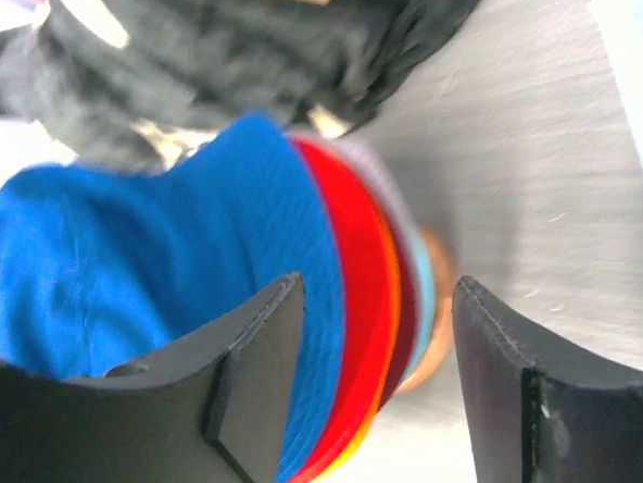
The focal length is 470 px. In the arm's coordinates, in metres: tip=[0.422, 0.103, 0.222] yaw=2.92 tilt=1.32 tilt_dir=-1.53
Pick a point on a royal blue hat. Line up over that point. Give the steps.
Royal blue hat: pixel (131, 255)
Where the gripper would land: (620, 335)
Gap right in the image ≈ -0.117 m
Gap up in the image ≈ 0.026 m
Image right, in the arm's axes = (cos(yaw), sin(yaw)) = (cos(2.92), sin(2.92)) = (-0.976, 0.220)
Image up, in the arm's axes = (-sin(yaw), cos(yaw)) = (-0.220, -0.976)
Move = gap right · image right + gap up · image up = -0.117 · (-0.976, 0.220) + 0.026 · (-0.220, -0.976) = (0.108, -0.051) m
Target = tip + move = (0.422, 0.103) + (0.108, -0.051) = (0.530, 0.052) m
Distance to move = √(0.108² + (-0.051)²) = 0.119 m
Lined up before the move (within 0.02 m)? 0.119 ≥ 0.02, so no
